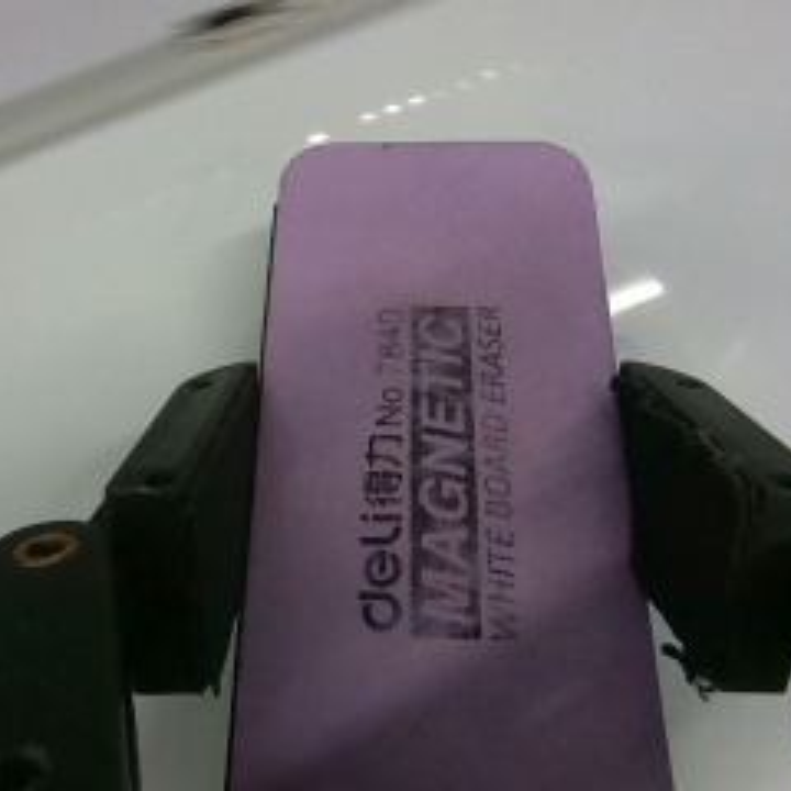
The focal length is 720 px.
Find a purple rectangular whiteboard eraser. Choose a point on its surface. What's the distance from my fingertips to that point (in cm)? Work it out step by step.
Where the fingertips would meet: pixel (430, 443), depth: about 11.4 cm
Purple rectangular whiteboard eraser: pixel (449, 654), depth: about 7.8 cm
Forward = object depth - fingertip depth = 7.8 - 11.4 = -3.6 cm
Right of the fingertips: about -0.1 cm
Down from the fingertips: about 2.1 cm
Total distance = sqrt(forward^2 + right^2 + down^2) = sqrt((-3.6)^2 + (-0.1)^2 + 2.1^2) = 4.2 cm
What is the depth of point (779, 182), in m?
0.15
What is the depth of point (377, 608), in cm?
8.0
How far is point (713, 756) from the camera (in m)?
0.11
